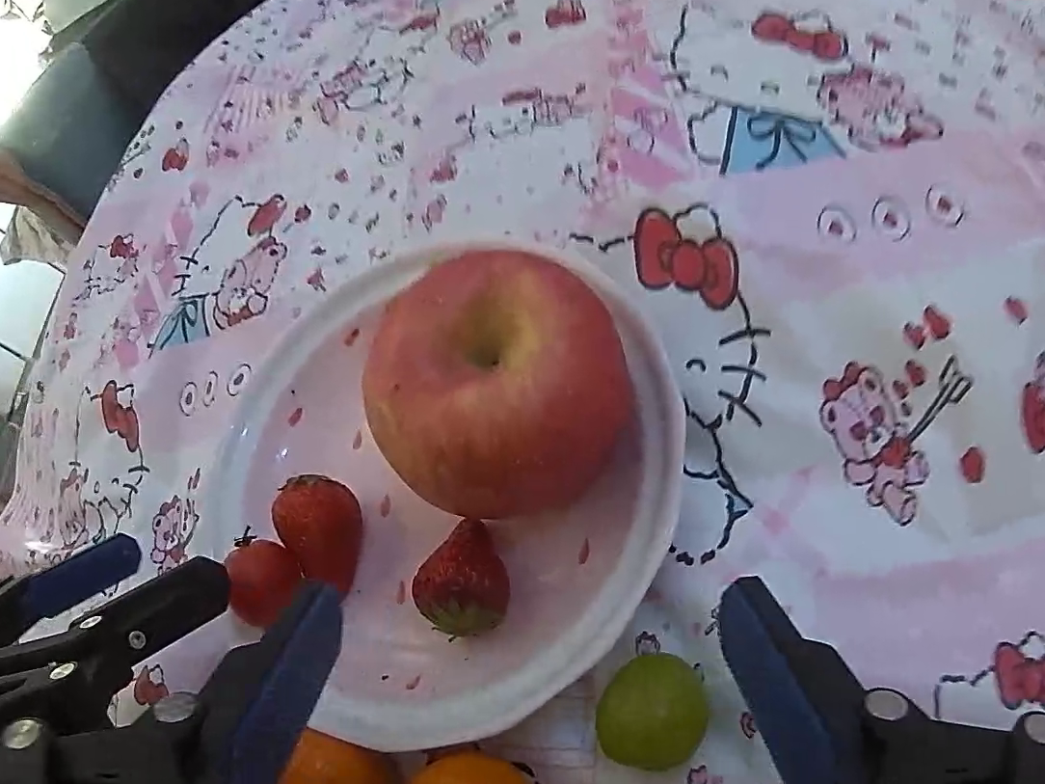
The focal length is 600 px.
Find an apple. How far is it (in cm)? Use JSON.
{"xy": [495, 383], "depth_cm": 15.7}
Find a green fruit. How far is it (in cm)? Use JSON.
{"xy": [650, 709], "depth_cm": 14.1}
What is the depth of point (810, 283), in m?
0.180
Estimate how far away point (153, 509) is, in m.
0.283
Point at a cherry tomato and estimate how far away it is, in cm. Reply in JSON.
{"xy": [260, 579], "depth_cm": 19.6}
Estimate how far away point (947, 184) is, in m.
0.165
